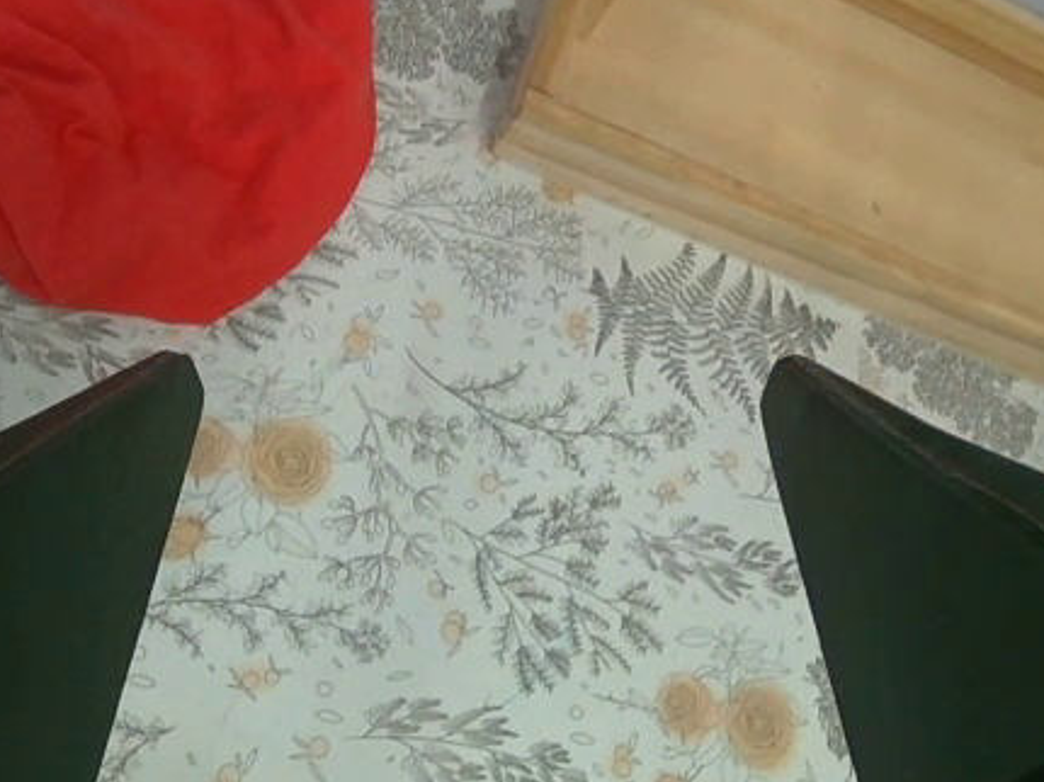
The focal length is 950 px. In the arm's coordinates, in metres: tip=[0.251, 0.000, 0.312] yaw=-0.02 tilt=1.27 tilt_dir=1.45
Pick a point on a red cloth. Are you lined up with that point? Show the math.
Red cloth: at (66, 8)
Going straight down, the gripper lands at: (281, 538)
Offset right in the image: about -0.119 m
Offset up in the image: about 0.224 m
Image right, in the arm's axes = (cos(yaw), sin(yaw)) = (cos(-0.02), sin(-0.02)) = (1.000, -0.020)
Image up, in the arm's axes = (-sin(yaw), cos(yaw)) = (0.020, 1.000)
Move = offset right * image right + offset up * image up = -0.119 * (1.000, -0.020) + 0.224 * (0.020, 1.000) = (-0.115, 0.226) m
Goal = tip + move = (0.251, 0.000) + (-0.115, 0.226) = (0.136, 0.226) m
Length of the move = sqrt((-0.115)^2 + 0.226^2) = 0.254 m
Lined up (within 0.02 m)? 0.254 >= 0.02, so no
